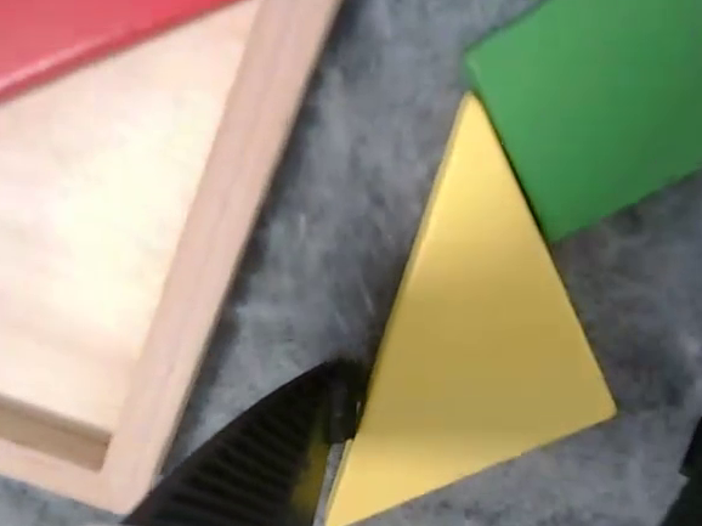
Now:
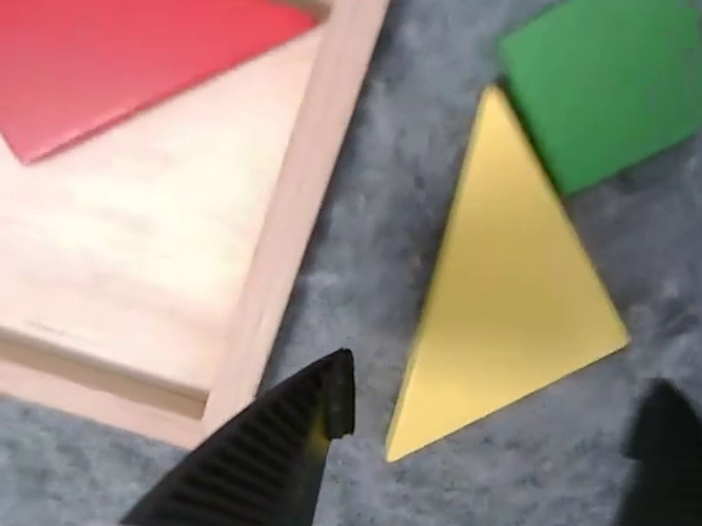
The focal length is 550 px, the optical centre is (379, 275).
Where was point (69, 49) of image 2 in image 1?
out of view
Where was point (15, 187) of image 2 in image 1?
out of view
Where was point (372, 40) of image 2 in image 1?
[325, 19]
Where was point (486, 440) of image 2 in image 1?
[443, 506]
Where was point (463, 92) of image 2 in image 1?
[440, 94]
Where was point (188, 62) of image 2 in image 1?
[83, 30]
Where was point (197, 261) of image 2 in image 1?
[98, 281]
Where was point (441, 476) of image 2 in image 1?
out of view
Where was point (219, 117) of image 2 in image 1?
[126, 103]
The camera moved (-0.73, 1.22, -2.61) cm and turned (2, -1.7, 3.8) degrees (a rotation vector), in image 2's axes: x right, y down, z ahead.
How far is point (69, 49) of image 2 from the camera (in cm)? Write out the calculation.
In image 1: out of view, so can't triangulate
Estimated depth ≈ 11.9 cm
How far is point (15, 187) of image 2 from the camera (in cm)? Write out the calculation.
In image 1: out of view, so can't triangulate
Estimated depth ≈ 13.4 cm
